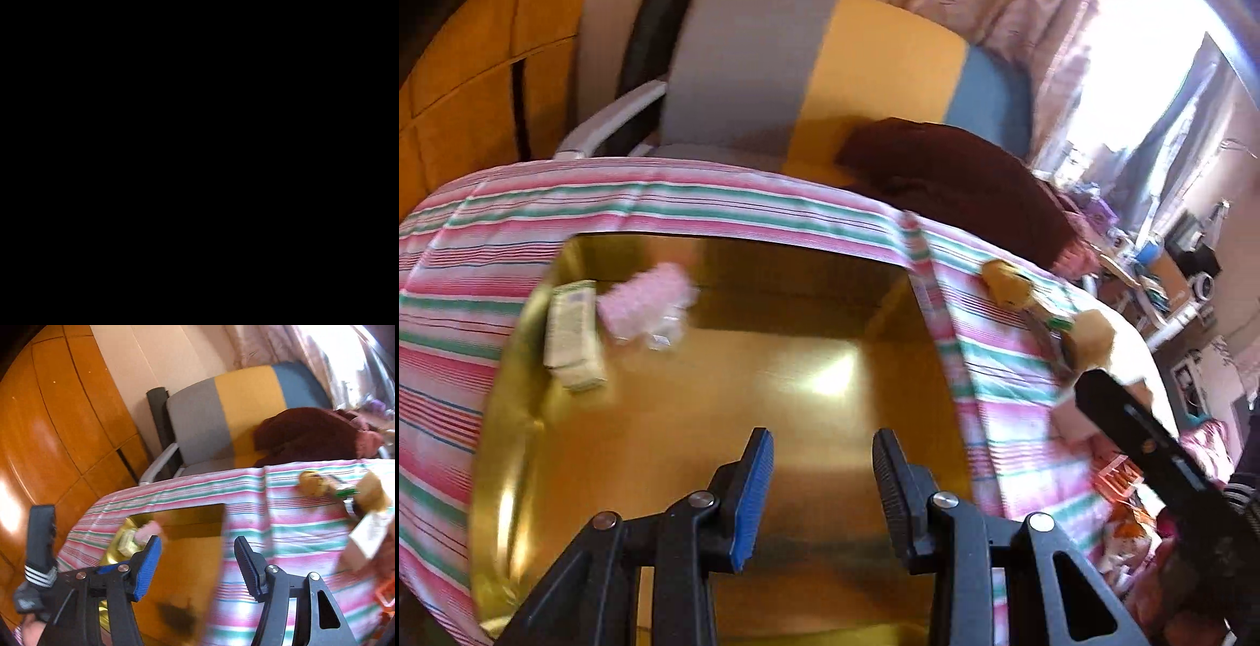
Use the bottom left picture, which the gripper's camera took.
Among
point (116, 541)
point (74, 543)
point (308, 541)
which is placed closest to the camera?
point (308, 541)

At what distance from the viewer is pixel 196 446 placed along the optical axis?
38.38 inches

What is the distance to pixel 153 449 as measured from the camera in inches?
55.84

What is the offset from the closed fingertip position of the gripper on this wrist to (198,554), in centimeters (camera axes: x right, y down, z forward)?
(0.2, 6.8, 14.1)

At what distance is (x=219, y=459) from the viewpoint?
96.1 cm

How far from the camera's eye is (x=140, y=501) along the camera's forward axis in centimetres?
52.1

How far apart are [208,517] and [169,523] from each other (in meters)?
0.104

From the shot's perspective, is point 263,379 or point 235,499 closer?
point 235,499

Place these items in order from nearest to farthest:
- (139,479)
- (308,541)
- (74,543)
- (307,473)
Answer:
(308,541), (307,473), (74,543), (139,479)

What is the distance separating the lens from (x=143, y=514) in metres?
0.360

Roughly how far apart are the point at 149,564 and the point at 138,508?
0.433 meters

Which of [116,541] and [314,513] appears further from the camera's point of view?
[116,541]

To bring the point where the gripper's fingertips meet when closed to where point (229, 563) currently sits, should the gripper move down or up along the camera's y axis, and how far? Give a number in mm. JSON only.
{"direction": "down", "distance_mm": 72}

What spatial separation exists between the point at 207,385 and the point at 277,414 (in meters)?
0.454

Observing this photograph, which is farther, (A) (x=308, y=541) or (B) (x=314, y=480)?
(B) (x=314, y=480)

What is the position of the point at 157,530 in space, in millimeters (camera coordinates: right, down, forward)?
(-91, 74, 336)

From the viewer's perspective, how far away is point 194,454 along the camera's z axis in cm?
101.4

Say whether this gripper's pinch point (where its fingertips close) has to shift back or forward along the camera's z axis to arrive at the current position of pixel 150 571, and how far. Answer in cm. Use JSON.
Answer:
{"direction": "back", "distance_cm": 4.3}

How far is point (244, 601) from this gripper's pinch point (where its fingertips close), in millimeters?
137

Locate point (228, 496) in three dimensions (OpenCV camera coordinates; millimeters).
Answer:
(76, -4, 364)

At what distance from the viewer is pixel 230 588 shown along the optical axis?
0.646ft

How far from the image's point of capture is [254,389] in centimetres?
66.0

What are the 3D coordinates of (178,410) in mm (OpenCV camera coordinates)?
(-127, -590, 901)

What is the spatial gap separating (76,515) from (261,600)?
1.029 metres

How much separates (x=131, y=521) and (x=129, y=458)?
99.8cm

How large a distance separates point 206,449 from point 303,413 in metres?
0.643

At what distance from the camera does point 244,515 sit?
0.299m
